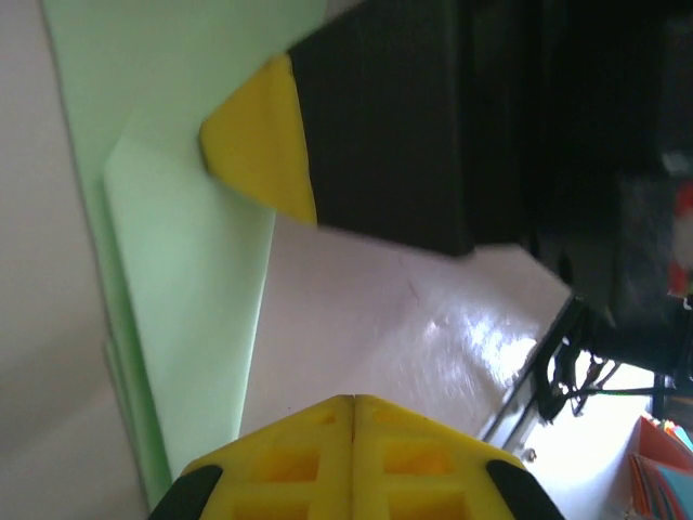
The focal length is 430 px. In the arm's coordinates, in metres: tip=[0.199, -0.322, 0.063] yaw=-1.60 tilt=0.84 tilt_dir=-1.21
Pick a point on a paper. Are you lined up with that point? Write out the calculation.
Paper: at (179, 282)
Spot straight below the gripper: (236, 359)
Gap right in the picture ≈ -0.016 m
Gap up in the picture ≈ 0.027 m
Picture right, in the arm's axes = (cos(yaw), sin(yaw)) = (cos(-1.60), sin(-1.60)) = (-0.029, -1.000)
Picture up, in the arm's axes = (-sin(yaw), cos(yaw)) = (1.000, -0.029)
Move = gap right * picture right + gap up * picture up = -0.016 * (-0.029, -1.000) + 0.027 * (1.000, -0.029) = (0.027, 0.015) m
Target = tip + move = (0.199, -0.322) + (0.027, 0.015) = (0.226, -0.307) m
Length of the move = sqrt(0.027^2 + 0.015^2) = 0.031 m
Lined up (within 0.02 m)? 0.031 >= 0.02, so no
